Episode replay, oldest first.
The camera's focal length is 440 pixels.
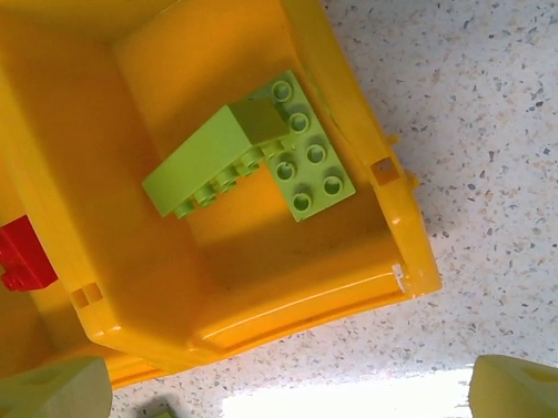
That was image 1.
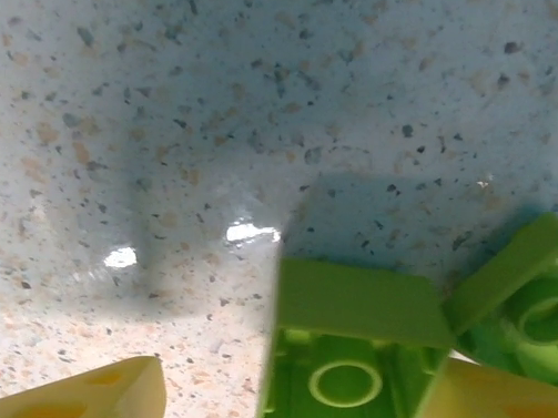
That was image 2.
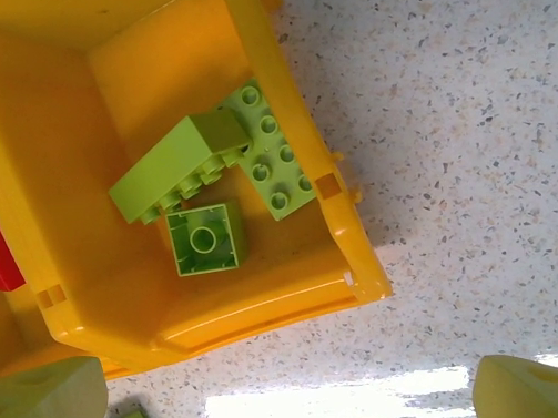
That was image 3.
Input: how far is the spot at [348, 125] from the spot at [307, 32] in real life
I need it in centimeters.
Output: roughly 4.8 centimeters
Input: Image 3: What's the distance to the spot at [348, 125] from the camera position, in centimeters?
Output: Estimated at 21.0 centimeters.
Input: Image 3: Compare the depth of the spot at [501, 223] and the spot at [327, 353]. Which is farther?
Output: That's the spot at [327, 353].
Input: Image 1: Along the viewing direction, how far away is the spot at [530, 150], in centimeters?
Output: About 18.7 centimeters.
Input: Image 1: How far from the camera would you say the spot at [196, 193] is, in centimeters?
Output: The spot at [196, 193] sits about 18.7 centimeters away.
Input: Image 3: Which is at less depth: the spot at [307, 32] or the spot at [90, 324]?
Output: Closer: the spot at [90, 324]
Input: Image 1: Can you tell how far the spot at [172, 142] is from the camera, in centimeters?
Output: It's 22.6 centimeters away.
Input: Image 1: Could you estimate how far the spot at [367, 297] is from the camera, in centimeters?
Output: I'd say 18.2 centimeters.
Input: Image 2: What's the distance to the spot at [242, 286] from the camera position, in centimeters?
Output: 9.9 centimeters from the camera.
